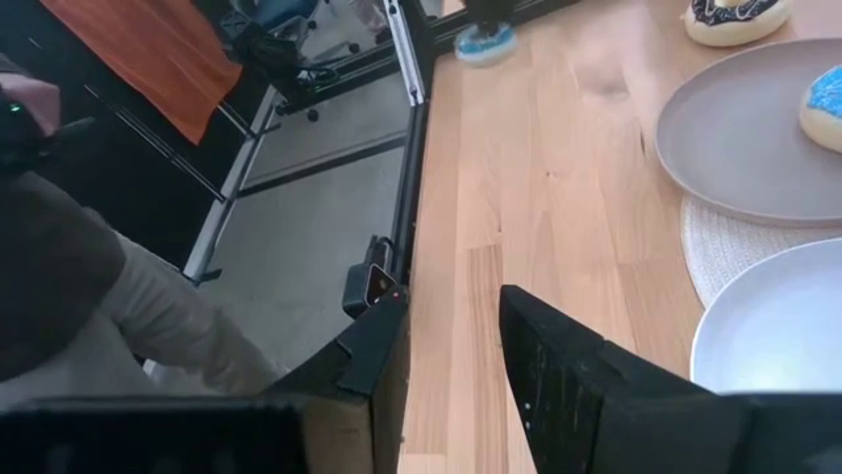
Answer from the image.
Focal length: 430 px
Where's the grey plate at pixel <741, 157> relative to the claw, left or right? right
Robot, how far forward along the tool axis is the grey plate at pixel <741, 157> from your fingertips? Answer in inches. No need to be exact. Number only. 10
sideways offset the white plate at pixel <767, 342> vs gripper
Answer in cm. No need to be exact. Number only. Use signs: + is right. 20
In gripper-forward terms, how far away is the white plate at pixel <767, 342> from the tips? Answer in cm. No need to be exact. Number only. 13
